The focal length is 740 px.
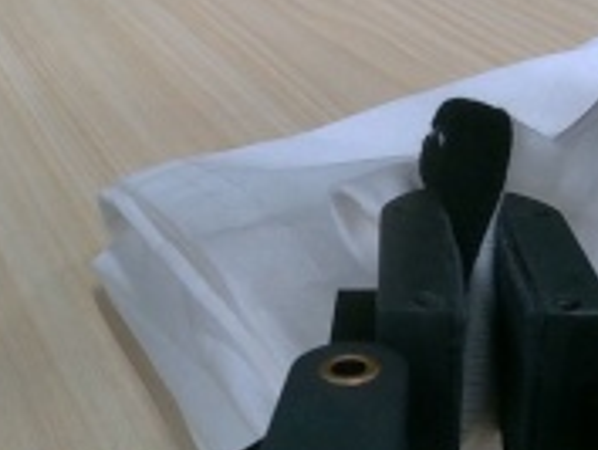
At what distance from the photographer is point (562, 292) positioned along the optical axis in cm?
7.8

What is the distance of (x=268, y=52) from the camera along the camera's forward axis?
0.973 ft

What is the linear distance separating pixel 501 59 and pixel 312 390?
0.24m

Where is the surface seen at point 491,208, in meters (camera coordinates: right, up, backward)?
(0.029, 0.003, -0.109)

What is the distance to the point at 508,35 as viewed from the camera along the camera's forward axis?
29.0cm

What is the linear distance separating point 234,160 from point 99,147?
0.167ft

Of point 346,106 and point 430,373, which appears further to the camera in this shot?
point 346,106

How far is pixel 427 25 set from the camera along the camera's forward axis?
0.30m

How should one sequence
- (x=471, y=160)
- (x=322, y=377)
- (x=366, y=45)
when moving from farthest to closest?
1. (x=366, y=45)
2. (x=471, y=160)
3. (x=322, y=377)

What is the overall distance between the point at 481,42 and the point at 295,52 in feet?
0.25

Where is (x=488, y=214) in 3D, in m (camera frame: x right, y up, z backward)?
(0.029, 0.002, -0.109)

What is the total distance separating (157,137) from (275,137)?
0.04 metres

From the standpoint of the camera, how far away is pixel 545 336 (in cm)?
7.5

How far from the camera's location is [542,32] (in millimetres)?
289

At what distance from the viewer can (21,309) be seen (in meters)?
0.21

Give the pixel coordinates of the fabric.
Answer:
[238, 218]

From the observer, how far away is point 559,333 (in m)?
0.07

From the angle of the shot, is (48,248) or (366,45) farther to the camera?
(366,45)
